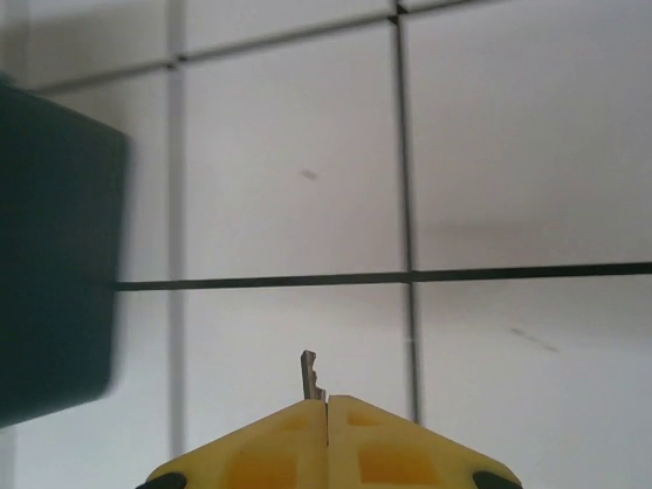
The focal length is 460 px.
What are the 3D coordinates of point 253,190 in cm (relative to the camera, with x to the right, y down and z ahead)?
(-3.0, -2.2, 18.9)

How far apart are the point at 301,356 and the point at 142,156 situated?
115mm

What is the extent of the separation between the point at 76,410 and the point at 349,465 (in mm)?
190

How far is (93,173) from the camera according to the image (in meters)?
0.189

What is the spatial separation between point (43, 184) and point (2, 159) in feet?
0.058

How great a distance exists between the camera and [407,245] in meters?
0.168

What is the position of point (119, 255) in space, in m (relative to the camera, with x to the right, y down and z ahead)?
(-0.092, 0.005, 0.205)

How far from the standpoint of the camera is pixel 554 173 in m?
0.156

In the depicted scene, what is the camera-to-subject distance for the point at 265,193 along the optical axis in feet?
0.614

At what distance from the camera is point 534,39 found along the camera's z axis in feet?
0.528

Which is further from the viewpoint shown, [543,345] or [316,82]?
[316,82]

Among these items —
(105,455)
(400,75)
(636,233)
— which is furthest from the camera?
(105,455)

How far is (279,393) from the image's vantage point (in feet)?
0.585

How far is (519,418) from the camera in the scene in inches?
6.01

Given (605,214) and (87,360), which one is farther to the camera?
(87,360)

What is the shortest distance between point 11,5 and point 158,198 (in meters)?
0.146

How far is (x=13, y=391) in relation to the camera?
0.156 metres

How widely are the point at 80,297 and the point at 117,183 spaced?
0.053m

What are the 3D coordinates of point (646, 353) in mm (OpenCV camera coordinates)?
(100, 34, 143)

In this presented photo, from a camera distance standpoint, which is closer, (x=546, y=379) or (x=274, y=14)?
(x=546, y=379)

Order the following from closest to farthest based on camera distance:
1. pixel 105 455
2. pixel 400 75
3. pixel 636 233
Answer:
pixel 636 233 → pixel 400 75 → pixel 105 455

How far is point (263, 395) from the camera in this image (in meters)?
0.180

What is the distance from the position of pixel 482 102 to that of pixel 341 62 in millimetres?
56
